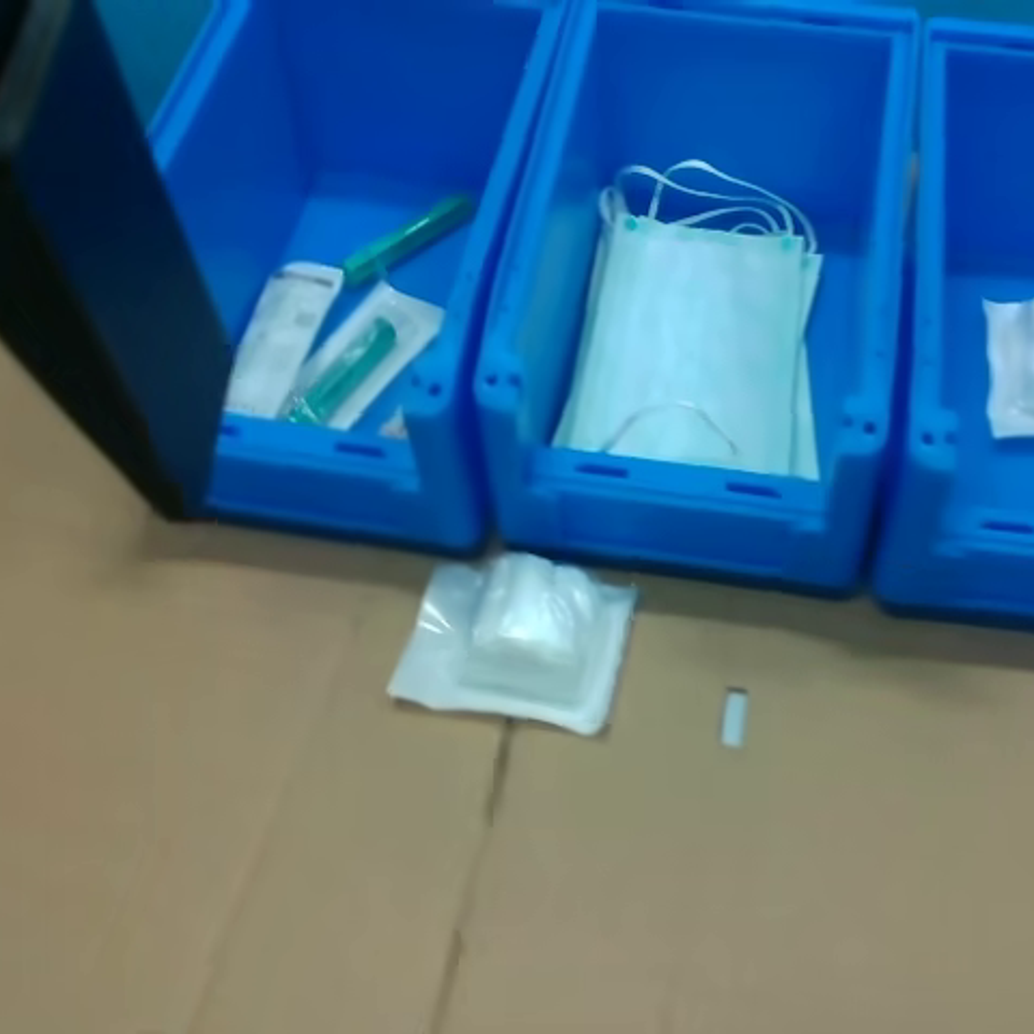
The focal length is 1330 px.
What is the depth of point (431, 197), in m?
0.690
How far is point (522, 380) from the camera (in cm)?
48.6
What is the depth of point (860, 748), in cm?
50.4
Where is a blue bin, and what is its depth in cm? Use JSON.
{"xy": [791, 98], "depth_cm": 61.7}
